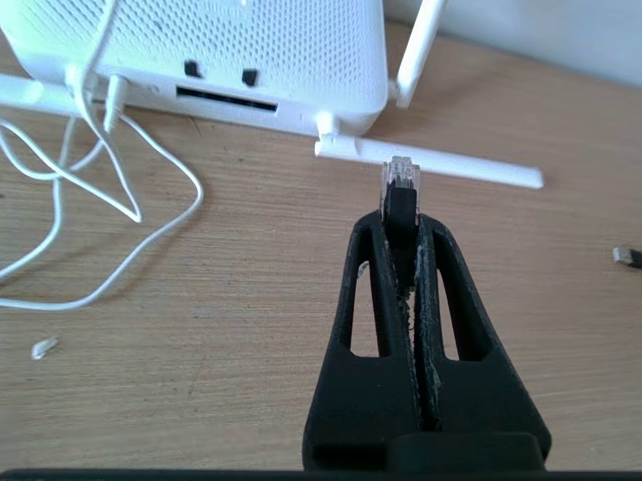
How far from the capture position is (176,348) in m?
0.222

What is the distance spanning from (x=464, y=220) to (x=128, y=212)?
205 mm

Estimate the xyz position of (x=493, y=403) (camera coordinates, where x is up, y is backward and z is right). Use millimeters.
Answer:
(-28, -70, 29)

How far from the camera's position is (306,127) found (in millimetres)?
270

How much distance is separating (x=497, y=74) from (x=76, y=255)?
33.0 centimetres

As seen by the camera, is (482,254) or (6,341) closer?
(6,341)

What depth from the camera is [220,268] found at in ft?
0.788

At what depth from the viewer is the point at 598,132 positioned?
0.365m

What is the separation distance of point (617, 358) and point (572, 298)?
0.170ft

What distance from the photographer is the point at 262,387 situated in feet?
0.738

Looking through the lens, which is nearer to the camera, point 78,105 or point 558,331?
point 78,105

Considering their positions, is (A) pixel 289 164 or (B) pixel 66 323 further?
(A) pixel 289 164

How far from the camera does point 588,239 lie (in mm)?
317

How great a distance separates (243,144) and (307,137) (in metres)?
0.040

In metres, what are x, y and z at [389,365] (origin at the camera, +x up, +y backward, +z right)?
(-0.023, -0.080, 0.013)

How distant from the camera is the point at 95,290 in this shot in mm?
221

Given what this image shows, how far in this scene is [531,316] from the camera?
27.9cm
